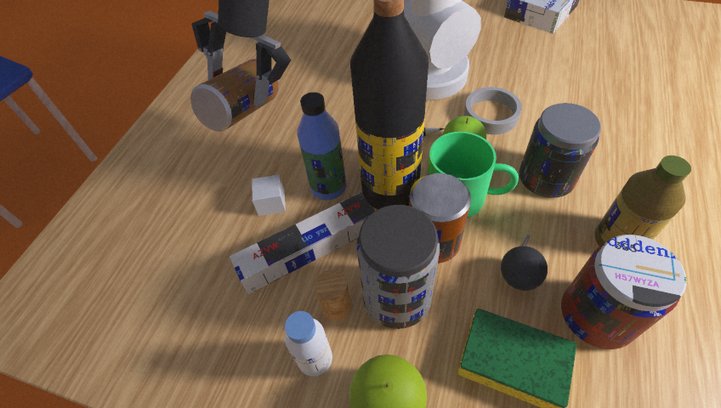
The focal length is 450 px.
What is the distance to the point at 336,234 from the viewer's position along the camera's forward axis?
1.981ft

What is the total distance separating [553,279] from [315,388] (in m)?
0.333

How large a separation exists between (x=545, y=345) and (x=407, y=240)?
0.206 meters

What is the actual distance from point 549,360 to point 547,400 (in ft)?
0.139

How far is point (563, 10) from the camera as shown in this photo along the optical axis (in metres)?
0.870

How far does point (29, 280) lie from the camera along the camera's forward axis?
0.634 m

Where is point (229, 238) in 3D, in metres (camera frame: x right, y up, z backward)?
(-0.190, -0.050, -0.655)

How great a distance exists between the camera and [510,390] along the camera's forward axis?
19.41 inches

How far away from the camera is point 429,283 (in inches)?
19.15

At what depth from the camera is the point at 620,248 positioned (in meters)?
0.470

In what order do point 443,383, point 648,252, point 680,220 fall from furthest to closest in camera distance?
point 680,220 → point 443,383 → point 648,252

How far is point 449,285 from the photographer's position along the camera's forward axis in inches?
23.28

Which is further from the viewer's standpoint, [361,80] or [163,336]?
[163,336]

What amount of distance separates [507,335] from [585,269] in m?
0.114

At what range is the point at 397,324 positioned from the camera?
543 mm

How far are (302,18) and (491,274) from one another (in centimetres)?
69.8

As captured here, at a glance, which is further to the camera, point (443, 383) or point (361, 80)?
point (443, 383)

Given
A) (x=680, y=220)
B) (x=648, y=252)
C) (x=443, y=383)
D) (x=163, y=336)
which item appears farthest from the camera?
(x=680, y=220)

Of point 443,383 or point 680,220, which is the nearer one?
point 443,383

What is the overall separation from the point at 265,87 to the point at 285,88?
23.9cm

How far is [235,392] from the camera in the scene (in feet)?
1.732

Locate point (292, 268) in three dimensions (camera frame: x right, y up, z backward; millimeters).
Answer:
(-93, -87, -608)

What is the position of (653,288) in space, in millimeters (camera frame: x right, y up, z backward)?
(289, -83, -442)
